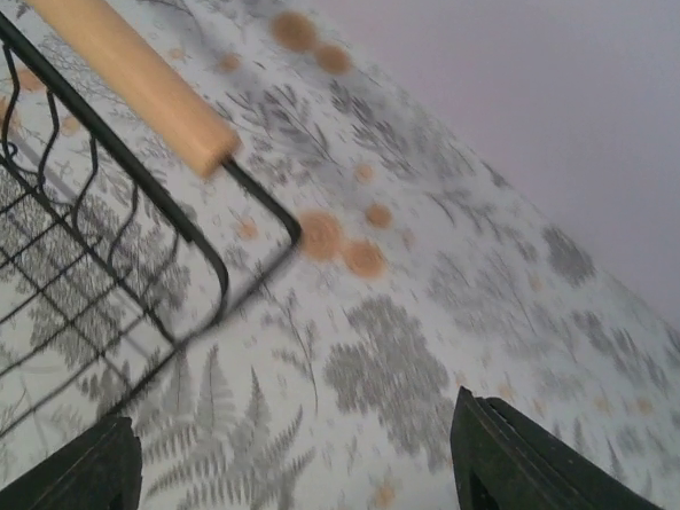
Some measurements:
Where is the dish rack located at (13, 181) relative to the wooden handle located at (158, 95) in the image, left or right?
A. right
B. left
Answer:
B
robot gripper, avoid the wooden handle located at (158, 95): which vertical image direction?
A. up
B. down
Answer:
B
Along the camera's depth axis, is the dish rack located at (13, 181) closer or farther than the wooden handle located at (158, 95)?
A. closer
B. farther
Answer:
B
